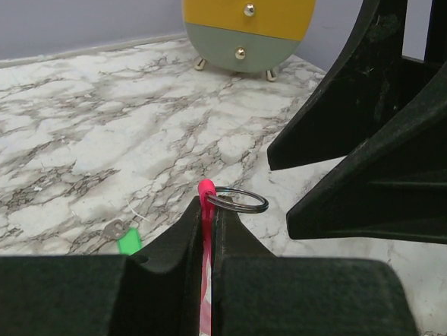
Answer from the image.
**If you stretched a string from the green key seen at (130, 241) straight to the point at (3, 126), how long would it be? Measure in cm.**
26.3 centimetres

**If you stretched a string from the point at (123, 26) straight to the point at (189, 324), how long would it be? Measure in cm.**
71.4 centimetres

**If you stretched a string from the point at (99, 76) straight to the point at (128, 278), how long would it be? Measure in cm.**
57.5 centimetres

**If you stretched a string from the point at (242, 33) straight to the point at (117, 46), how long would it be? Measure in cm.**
27.9 centimetres

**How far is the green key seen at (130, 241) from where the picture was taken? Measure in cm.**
30.5 centimetres

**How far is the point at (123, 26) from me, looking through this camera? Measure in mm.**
654 millimetres

